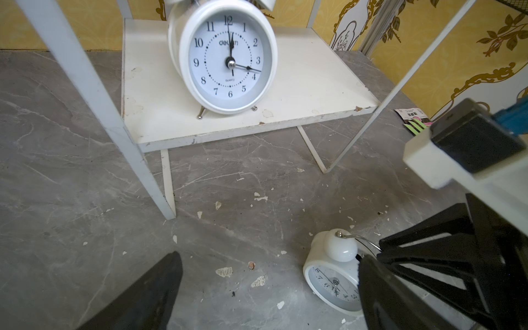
Query: Tell me if the tool tip is pointed at the round twin-bell clock located at <222, 43> with no more than 4 cm of miss.
Result: no
Query: What advance is still needed to bring the fingertips level with the round twin-bell clock located at <222, 43> in centimetres? No need to be exact.
Result: In the pointing direction, the distance still to close between the jaws and the round twin-bell clock located at <222, 43> is 9 cm.
